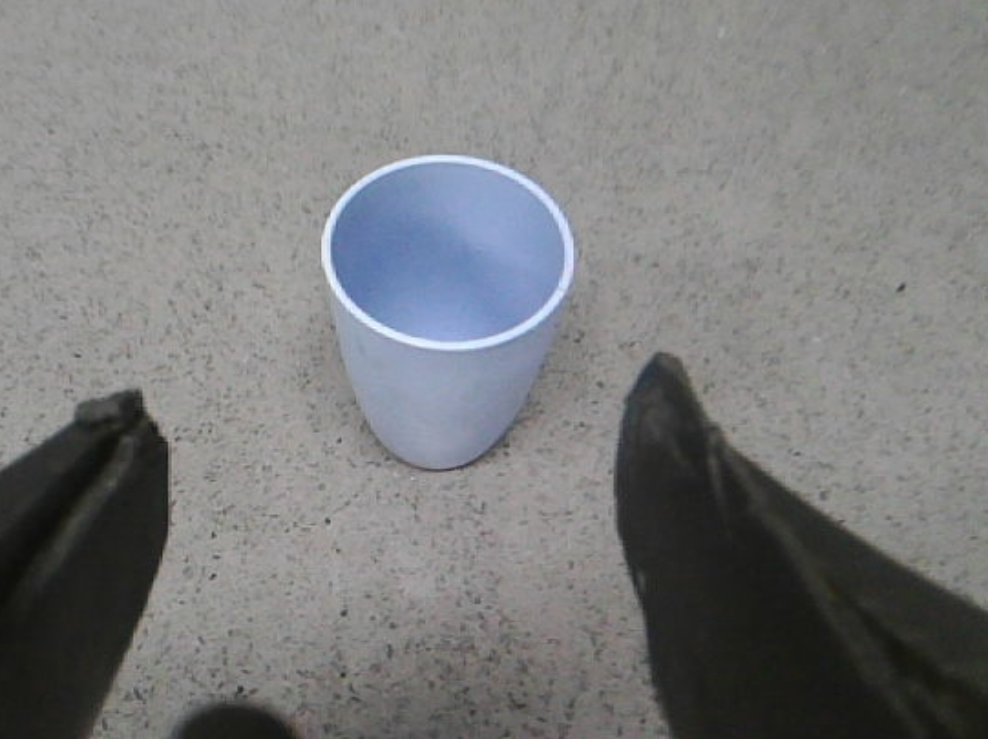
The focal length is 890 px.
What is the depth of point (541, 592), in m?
0.315
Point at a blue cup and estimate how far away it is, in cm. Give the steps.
Location: (444, 247)
Edge pixels: (428, 155), (488, 448)
Size in the image = √((488 − 428)² + (448 − 155)²) = 299 px
Actual size ≈ 11.0 cm
Distance = focal length × actual size ÷ size in the image = 890 × 11.0 ÷ 299 = 32.7 cm
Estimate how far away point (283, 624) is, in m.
0.308
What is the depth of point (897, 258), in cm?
41.3
